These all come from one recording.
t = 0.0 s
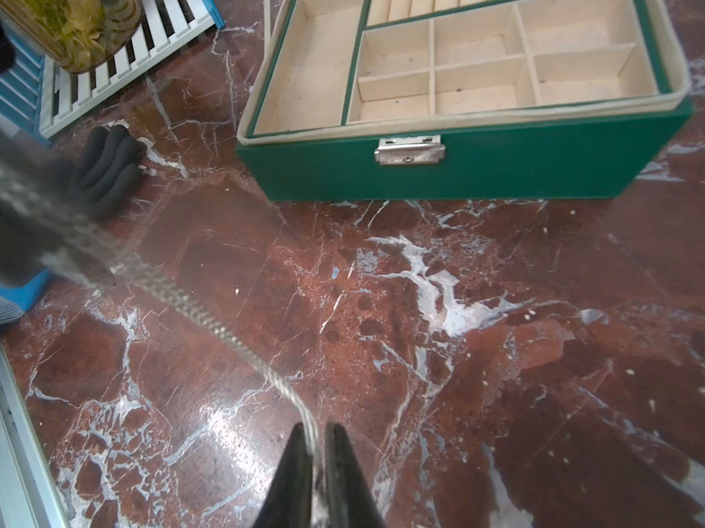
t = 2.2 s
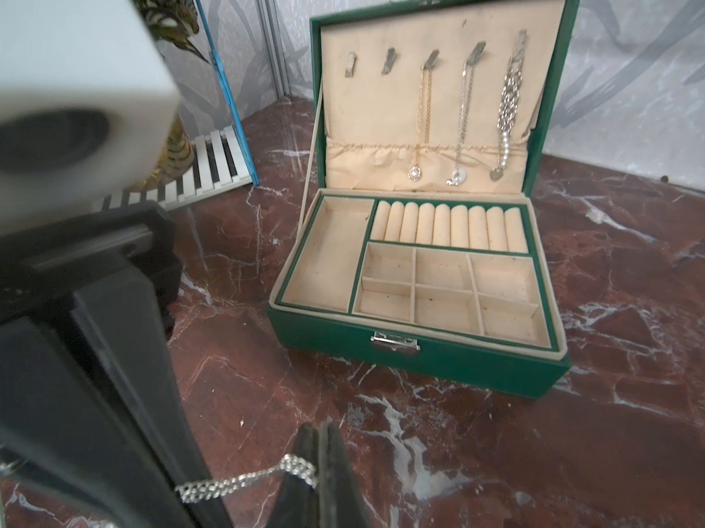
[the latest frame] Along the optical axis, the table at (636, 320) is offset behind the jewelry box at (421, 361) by 1.7 inches.
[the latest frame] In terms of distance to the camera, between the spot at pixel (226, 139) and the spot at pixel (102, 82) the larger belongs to the spot at pixel (226, 139).
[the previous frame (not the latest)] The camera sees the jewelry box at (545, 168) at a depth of 7.1 inches.
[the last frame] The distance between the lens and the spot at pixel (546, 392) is 10.4 inches.
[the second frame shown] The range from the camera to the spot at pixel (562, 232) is 14.8 inches.
